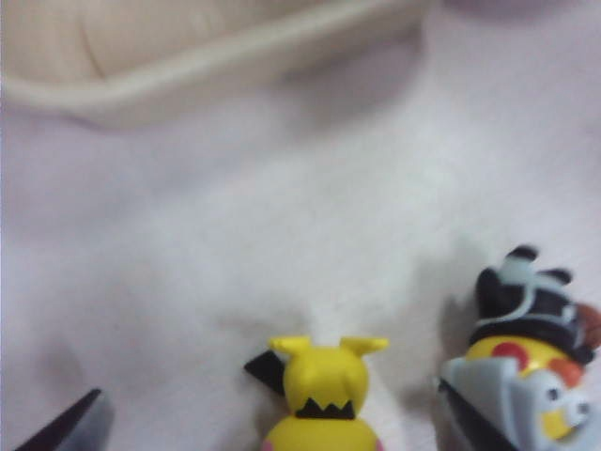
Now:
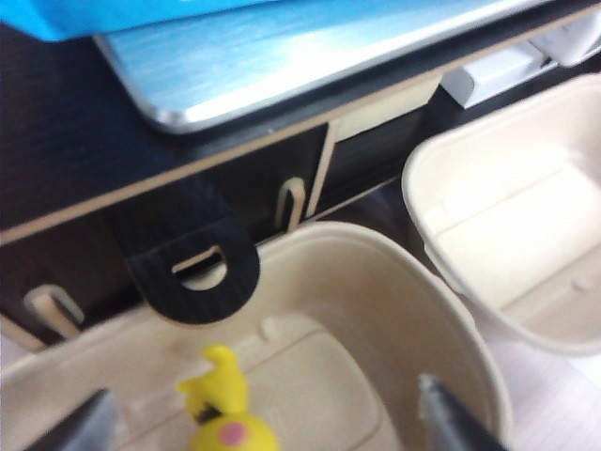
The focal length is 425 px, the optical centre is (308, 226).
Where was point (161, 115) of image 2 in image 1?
out of view
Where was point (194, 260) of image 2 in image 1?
out of view
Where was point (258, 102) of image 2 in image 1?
out of view
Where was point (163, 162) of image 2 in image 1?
out of view
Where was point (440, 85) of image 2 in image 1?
out of view
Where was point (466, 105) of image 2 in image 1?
out of view
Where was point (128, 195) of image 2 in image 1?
out of view
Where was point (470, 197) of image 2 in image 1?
out of view
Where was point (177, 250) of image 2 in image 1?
out of view
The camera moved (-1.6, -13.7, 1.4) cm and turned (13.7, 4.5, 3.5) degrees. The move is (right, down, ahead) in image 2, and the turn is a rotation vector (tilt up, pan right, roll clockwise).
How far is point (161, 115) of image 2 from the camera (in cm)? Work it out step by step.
In image 1: out of view, so can't triangulate
Depth by eye ≈ 9.9 cm
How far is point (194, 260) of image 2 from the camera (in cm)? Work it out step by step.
In image 1: out of view, so can't triangulate
Depth by eye ≈ 12.9 cm
